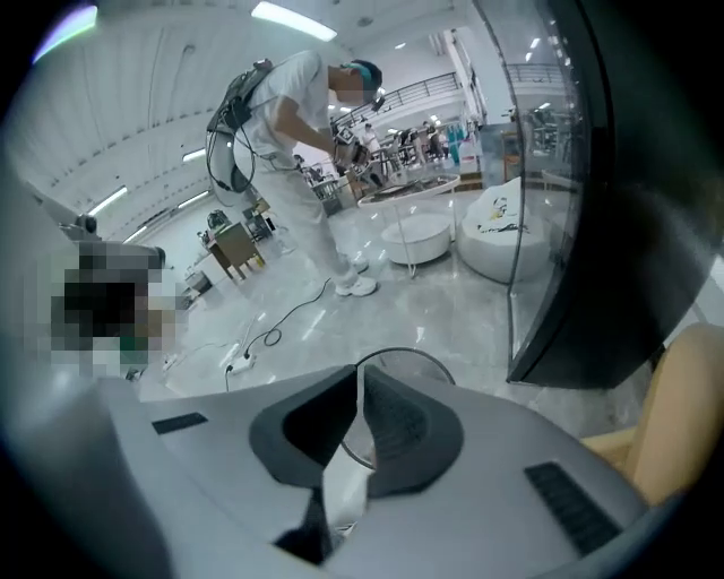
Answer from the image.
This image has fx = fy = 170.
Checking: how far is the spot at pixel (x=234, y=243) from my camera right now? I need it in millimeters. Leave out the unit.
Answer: 2045
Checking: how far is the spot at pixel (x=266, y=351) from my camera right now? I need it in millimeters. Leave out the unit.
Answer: 866
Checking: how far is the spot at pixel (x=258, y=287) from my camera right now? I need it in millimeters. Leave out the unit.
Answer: 1695
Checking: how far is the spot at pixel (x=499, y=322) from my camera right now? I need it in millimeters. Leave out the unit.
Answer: 531
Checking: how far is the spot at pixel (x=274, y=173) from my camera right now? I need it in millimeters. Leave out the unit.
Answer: 621
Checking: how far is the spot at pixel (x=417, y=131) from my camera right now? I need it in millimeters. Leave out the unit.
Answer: 3547
